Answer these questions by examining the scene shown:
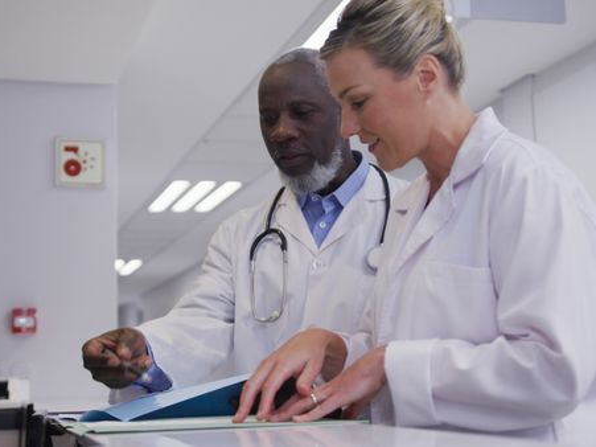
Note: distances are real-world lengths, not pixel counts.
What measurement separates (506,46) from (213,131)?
1.92m

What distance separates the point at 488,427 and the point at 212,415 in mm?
409

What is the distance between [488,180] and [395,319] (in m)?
0.22

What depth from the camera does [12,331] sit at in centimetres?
355

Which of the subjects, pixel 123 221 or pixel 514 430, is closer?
pixel 514 430

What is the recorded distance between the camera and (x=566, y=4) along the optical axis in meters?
3.52

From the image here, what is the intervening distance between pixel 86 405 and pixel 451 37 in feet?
5.55

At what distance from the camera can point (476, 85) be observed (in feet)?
14.9

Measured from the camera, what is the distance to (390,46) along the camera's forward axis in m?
1.21

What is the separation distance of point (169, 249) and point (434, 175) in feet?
28.8

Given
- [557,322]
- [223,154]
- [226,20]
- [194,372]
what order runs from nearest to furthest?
1. [557,322]
2. [194,372]
3. [226,20]
4. [223,154]

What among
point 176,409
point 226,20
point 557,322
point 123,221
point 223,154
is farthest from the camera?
point 123,221

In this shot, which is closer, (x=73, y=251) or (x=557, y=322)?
(x=557, y=322)

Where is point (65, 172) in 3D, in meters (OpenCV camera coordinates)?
(-0.95, -0.21, 3.67)

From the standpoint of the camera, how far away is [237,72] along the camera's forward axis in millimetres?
4182

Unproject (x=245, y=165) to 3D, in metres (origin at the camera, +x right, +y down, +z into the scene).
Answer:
(-0.36, -0.39, 6.17)

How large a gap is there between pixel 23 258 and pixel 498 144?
111 inches

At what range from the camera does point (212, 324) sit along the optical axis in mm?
1703

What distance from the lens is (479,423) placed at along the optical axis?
1.03 meters

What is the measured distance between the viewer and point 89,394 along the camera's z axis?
3.55 m

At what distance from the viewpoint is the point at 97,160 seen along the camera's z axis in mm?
3706

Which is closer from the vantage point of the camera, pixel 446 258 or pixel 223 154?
pixel 446 258

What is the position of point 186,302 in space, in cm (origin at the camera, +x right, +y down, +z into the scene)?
(-21, 15, 173)
